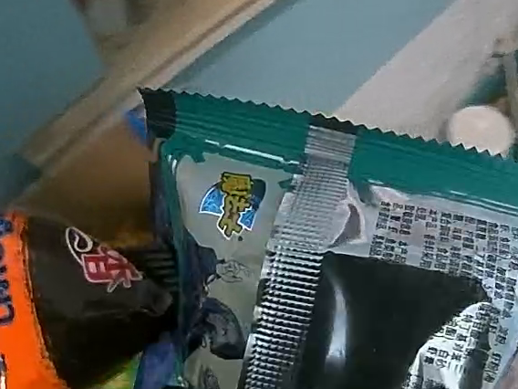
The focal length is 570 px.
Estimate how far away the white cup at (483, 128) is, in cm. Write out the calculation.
Physical size: about 13.2 cm
Edges: (447, 119), (516, 136)
Size in pixels = sqrt((516 - 447)^2 + (136 - 119)^2) = 71 px
Depth = focal length * physical size / size in pixels = 570 * 13.2 / 71 = 106.0 cm
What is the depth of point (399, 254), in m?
0.102
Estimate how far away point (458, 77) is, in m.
1.112
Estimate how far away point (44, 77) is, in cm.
41.8
